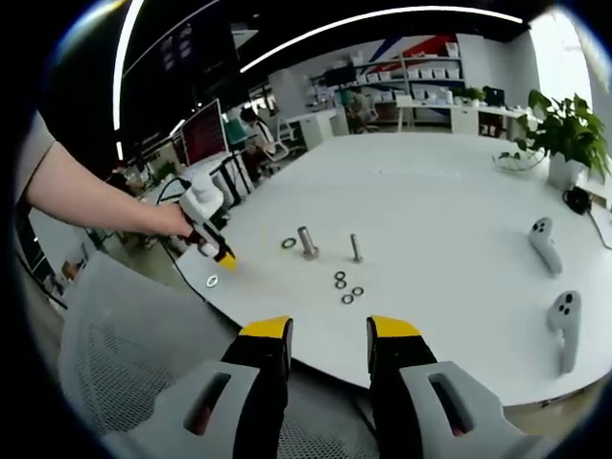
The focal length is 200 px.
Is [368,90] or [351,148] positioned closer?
[351,148]

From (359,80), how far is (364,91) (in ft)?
1.245

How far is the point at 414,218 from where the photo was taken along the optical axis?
39.6cm

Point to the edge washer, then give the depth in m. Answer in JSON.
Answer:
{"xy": [212, 281], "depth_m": 0.441}

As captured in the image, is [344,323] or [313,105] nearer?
[344,323]

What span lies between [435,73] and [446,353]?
5.841 meters

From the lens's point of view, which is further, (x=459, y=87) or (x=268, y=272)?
(x=459, y=87)

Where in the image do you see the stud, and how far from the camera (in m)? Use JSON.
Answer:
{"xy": [307, 241], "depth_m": 0.378}

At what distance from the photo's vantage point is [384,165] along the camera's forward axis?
0.667 meters

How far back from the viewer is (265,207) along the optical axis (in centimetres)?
66.5

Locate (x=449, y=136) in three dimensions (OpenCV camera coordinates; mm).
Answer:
(743, -497, 792)

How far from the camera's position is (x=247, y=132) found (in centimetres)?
206.1

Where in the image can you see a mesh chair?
[133,354]

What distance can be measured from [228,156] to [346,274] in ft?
2.177

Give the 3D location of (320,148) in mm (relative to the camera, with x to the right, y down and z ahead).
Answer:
(80, -466, 1098)

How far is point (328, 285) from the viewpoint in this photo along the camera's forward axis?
0.335 metres

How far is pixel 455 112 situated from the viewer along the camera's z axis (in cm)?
187.4

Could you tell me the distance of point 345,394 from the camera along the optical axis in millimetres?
187

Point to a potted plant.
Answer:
(565, 137)

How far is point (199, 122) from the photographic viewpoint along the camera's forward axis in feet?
2.428

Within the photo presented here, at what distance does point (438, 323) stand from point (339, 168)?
2.163 feet
